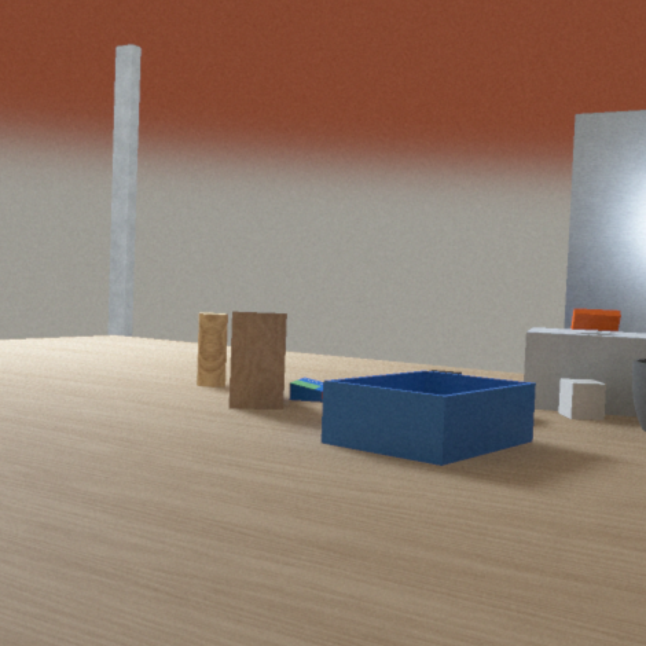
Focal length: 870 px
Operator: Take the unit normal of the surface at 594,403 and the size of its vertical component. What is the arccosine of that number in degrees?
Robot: 90°
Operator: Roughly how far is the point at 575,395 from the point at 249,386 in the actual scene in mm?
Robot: 308 mm
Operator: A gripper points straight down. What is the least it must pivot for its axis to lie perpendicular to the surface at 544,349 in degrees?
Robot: 90°
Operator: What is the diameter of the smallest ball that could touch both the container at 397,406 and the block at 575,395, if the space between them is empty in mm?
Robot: 140 mm
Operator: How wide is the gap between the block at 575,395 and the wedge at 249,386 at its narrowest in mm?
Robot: 273 mm
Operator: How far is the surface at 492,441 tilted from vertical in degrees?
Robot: 0°
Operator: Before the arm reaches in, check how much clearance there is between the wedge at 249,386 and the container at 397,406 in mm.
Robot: 131 mm
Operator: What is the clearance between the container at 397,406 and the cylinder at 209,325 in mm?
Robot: 291 mm
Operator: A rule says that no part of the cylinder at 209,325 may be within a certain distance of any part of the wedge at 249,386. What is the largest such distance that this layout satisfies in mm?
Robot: 56 mm
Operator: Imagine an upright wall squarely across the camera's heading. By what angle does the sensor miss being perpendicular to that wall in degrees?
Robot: 87°
